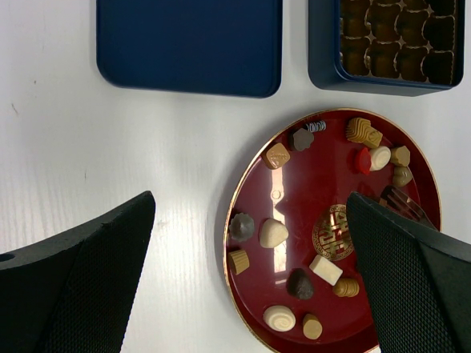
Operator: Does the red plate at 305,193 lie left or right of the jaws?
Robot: Right.
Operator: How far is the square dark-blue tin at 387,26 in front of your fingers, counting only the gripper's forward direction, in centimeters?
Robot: Approximately 26 centimeters.
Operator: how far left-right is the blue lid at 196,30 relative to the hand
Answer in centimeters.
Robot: Left 6 centimeters.
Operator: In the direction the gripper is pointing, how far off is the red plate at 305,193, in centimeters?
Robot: Approximately 13 centimeters.
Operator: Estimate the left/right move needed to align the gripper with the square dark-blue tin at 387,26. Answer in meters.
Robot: Right 0.15 meters.
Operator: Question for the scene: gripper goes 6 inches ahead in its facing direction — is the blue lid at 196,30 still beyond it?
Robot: Yes.
